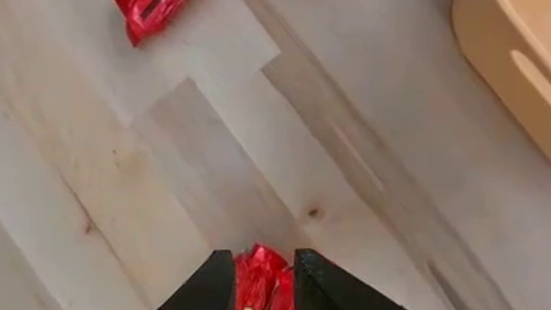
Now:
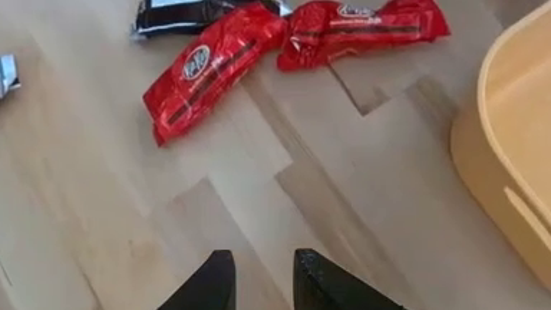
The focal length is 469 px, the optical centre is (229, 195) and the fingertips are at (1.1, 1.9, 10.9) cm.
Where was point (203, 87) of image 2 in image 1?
out of view
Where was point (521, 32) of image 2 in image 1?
out of view
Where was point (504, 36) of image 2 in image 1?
out of view
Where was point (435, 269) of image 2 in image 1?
[438, 156]
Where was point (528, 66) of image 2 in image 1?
out of view
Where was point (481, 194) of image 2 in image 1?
[486, 67]
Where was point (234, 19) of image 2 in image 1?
out of view
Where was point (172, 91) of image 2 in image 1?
out of view
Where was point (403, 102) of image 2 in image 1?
out of view
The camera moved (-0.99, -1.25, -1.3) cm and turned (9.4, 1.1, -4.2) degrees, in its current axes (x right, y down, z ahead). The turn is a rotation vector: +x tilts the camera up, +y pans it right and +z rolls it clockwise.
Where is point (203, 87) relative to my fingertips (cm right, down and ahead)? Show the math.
Same point in image 1: out of view, so can't triangulate
Depth by eye ≈ 24.4 cm
Right of the camera = (x − centre x) × depth ÷ focal length = (203 − 229) × 24.4 ÷ 469 = -1.4 cm
Down from the camera = (y − centre y) × depth ÷ focal length = (87 − 195) × 24.4 ÷ 469 = -5.6 cm
Offset = (right, down, depth) − fingertips = (-1.4, -5.6, 24.4) − (1.1, 1.9, 10.9) = (-2.5, -7.5, 13.5) cm
If I closed now, would that point be between the fingertips? no
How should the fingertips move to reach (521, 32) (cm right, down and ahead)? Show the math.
Same point in image 1: out of view, so can't triangulate
Depth by eye ≈ 16.9 cm
Right of the camera ≈ 10.7 cm
Down from the camera ≈ -6.0 cm
Offset = (right, down, depth) − fingertips = (10.7, -6.0, 16.9) − (1.1, 1.9, 10.9) = (9.6, -7.9, 6.0) cm
If I closed now, would that point be between the fingertips? no
